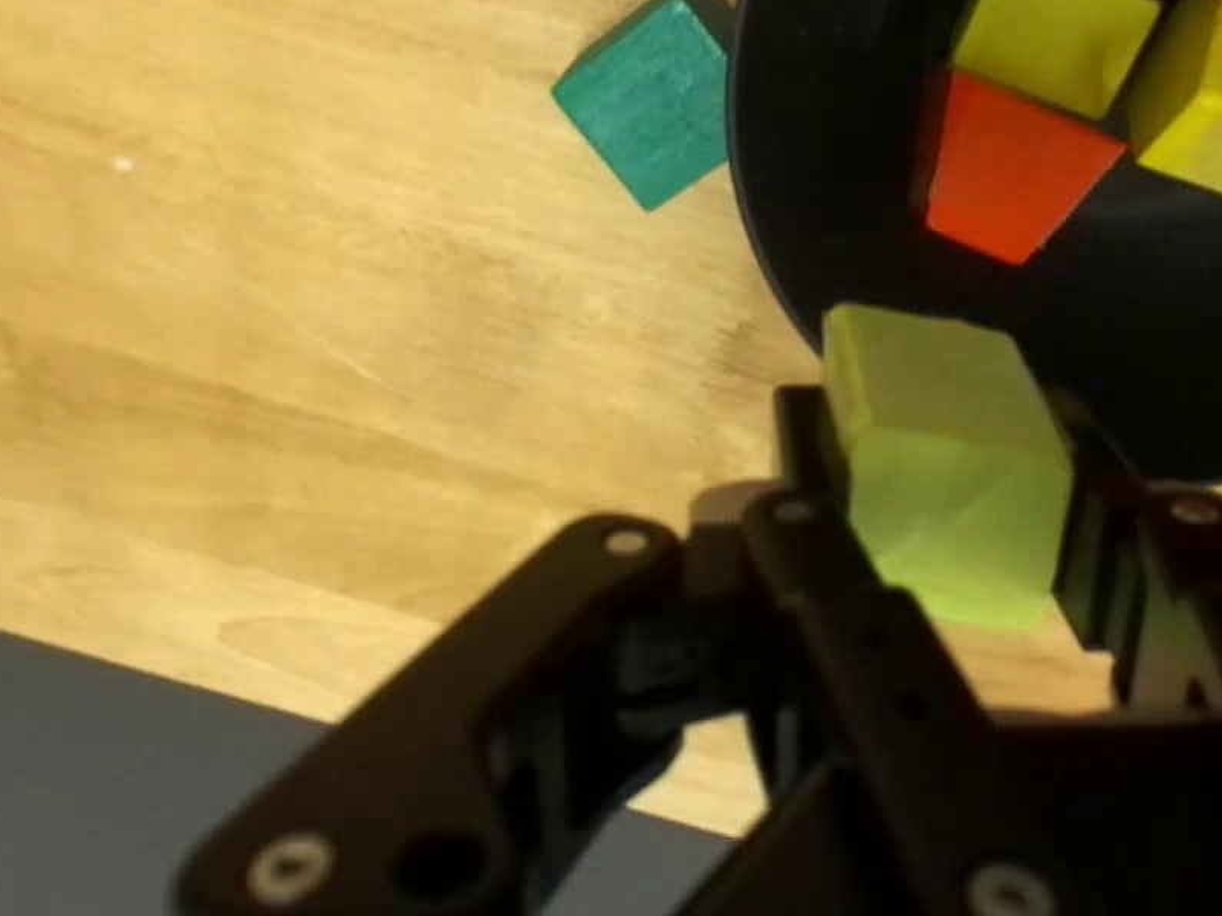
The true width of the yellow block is 29mm.
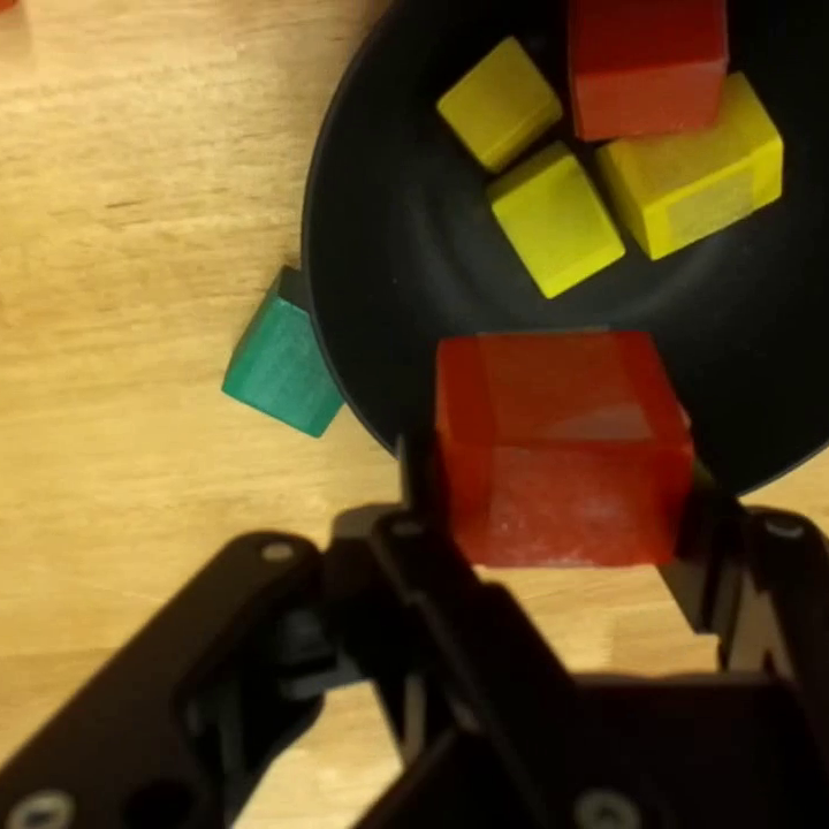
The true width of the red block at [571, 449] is 42mm.
